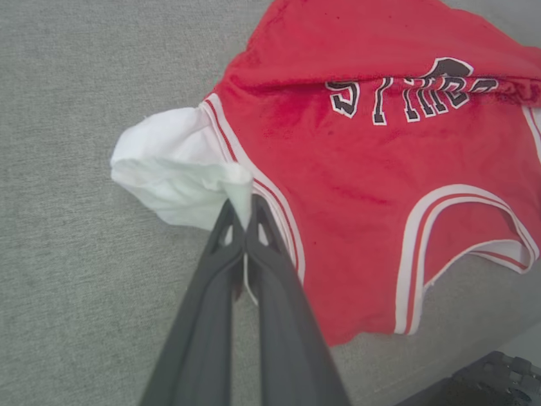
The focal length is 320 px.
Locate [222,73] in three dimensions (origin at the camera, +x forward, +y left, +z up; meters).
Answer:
(0.229, 0.036, 0.098)

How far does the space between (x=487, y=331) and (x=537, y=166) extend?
0.497 feet

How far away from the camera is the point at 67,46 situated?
20.6cm

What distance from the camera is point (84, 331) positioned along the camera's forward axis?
6.31 inches

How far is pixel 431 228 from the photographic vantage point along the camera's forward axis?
22.0 cm

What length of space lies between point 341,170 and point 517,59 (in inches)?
8.17

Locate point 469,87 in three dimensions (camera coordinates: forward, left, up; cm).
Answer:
(26.6, -17.0, 9.9)

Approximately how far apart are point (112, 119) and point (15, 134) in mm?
55

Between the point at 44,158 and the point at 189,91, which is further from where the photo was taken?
the point at 189,91

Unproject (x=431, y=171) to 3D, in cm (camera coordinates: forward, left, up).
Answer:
(24.2, -12.2, 2.4)

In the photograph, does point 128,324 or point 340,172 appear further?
point 340,172

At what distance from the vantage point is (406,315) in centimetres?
19.9

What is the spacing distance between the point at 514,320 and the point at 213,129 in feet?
0.862

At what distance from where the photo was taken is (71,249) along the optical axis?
16.7cm

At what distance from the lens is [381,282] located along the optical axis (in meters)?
0.202

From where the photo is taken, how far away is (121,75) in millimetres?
208

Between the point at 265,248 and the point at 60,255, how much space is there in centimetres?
14.1

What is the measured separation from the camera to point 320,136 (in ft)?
0.748

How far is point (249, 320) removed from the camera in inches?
7.05

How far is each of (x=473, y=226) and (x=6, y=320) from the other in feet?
0.969
